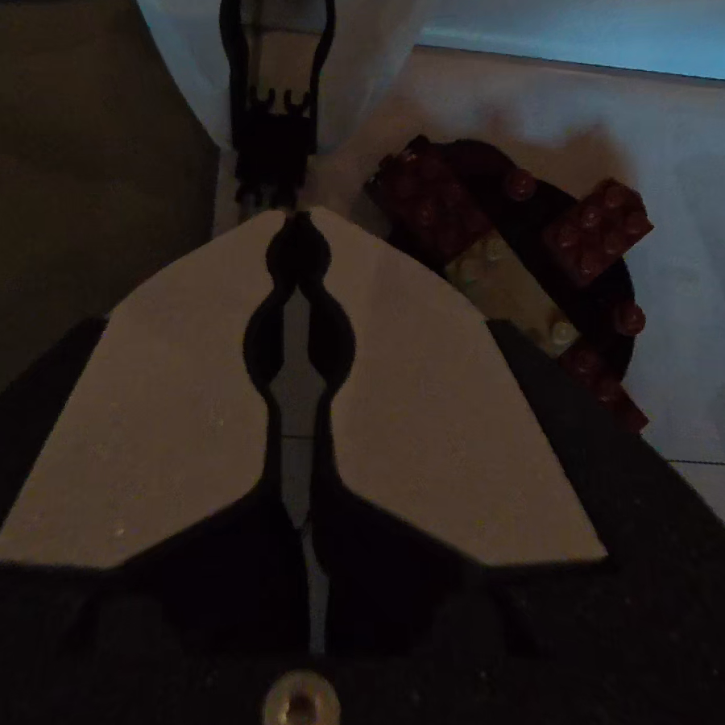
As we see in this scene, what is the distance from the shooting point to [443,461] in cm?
7.7

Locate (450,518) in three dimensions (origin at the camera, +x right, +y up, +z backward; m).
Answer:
(0.009, -0.015, -0.072)

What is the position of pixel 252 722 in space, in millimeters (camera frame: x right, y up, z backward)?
(-9, -26, -53)

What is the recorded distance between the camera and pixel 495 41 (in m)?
0.163

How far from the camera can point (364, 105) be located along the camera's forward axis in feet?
0.450

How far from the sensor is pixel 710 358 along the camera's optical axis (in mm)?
172

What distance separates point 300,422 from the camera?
0.503 ft

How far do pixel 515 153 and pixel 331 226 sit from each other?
74 mm

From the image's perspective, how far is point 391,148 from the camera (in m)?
0.159

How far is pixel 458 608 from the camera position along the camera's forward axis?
2.53 inches

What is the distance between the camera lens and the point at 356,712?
54mm

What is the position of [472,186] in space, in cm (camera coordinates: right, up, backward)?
(2.6, 4.4, -15.6)

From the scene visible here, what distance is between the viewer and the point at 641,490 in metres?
0.076
